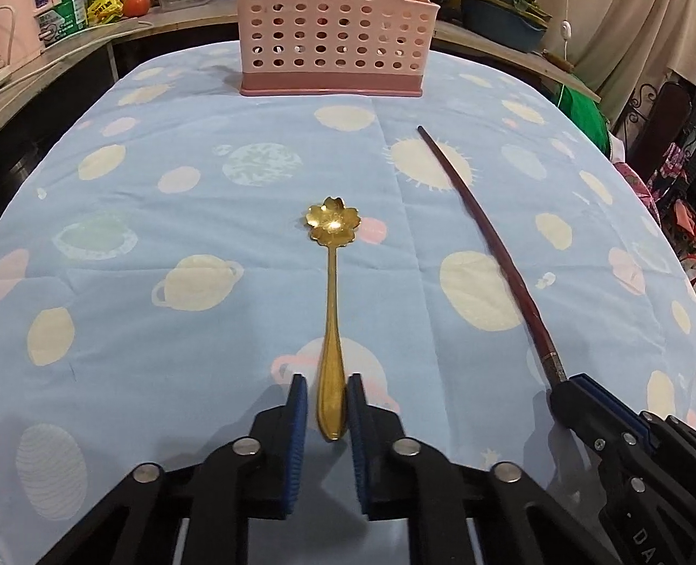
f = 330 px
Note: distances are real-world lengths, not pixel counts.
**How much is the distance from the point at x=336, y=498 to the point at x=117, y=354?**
112 mm

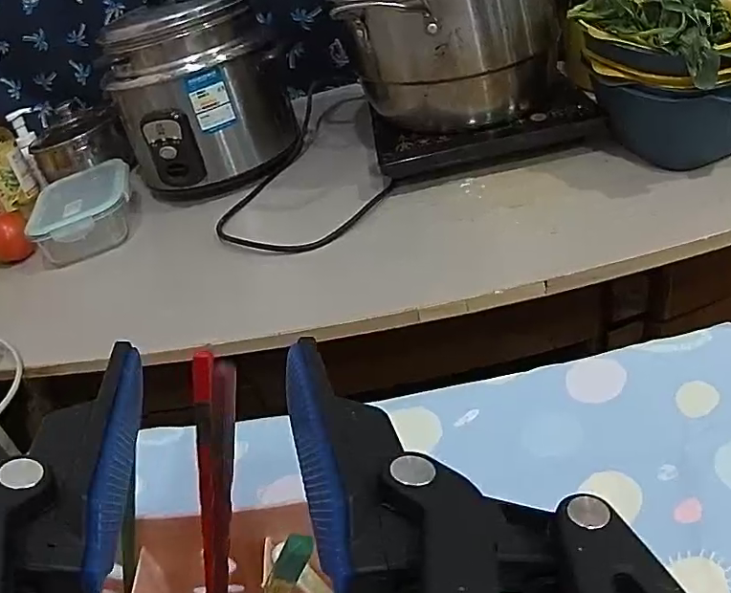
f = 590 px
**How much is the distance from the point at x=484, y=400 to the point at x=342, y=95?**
725 mm

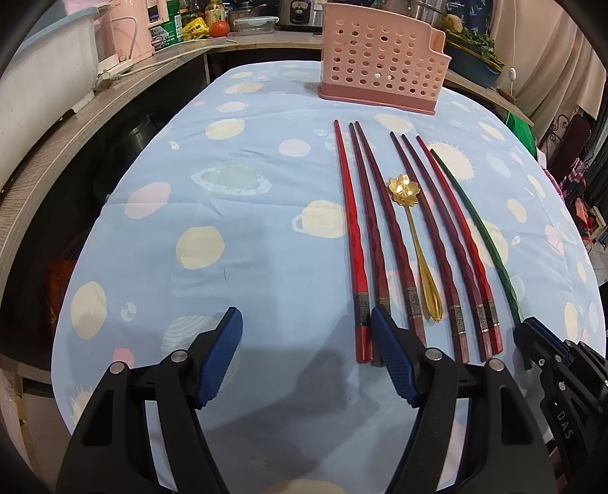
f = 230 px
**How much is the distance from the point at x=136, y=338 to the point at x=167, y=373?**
79 mm

